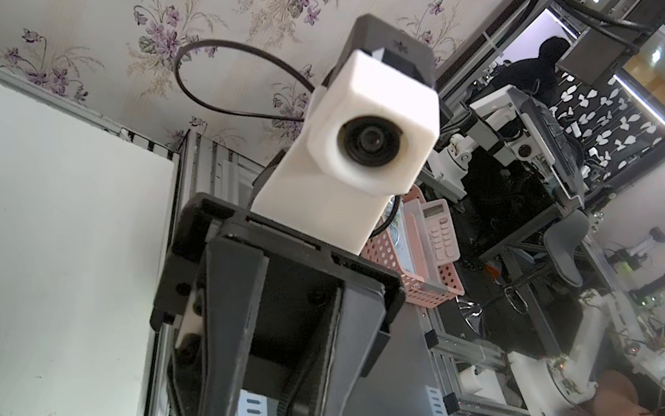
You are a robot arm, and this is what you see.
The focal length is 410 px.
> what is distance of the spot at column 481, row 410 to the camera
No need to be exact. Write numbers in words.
Seven hundred fifteen millimetres.
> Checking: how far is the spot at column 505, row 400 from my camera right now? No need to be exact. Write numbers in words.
Eight hundred thirty-five millimetres.
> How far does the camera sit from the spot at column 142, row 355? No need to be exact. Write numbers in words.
Four hundred twenty millimetres.
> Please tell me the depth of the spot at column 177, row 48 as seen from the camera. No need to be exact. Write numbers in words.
Six hundred fourteen millimetres.
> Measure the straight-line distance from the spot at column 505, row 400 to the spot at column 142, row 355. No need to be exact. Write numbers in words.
Seven hundred forty-four millimetres.
